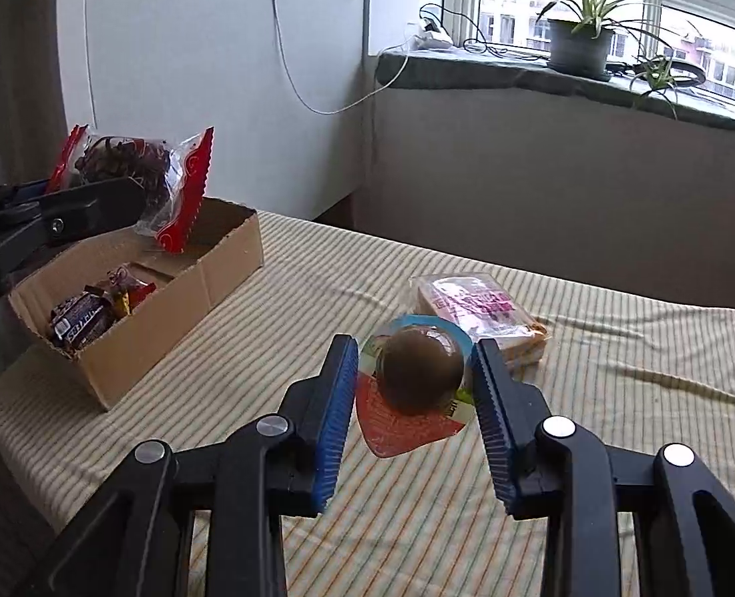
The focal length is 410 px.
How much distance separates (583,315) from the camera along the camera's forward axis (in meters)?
0.367

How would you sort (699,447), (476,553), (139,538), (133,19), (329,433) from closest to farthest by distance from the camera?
(139,538) < (329,433) < (476,553) < (699,447) < (133,19)

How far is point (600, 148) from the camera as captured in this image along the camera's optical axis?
642mm

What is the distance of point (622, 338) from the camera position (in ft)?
1.109

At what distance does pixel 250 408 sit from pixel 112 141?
212 mm

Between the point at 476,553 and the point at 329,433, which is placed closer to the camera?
the point at 329,433

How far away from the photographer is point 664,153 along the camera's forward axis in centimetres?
58.2

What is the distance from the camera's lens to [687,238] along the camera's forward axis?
0.637m

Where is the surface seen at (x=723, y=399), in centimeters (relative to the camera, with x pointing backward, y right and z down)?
(-25.7, 31.0, 10.6)

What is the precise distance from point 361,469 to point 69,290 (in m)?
0.356

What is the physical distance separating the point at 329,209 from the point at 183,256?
0.507m

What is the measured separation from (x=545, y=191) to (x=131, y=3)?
768mm

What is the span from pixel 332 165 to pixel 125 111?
0.500 meters

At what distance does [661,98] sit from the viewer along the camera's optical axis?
53.1 cm

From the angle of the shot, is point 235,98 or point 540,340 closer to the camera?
point 540,340

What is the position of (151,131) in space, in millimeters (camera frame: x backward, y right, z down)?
(-424, -271, -192)

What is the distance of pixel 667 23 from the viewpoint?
2.944ft

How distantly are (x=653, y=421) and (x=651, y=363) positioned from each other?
0.070 m

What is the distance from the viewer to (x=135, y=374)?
0.988 feet

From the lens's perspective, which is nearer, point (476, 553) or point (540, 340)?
point (476, 553)

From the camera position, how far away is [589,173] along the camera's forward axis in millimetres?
677

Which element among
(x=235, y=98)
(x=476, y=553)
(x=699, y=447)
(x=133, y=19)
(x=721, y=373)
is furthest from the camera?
(x=235, y=98)

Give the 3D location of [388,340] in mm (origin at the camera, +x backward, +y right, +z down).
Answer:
(-122, 6, 13)
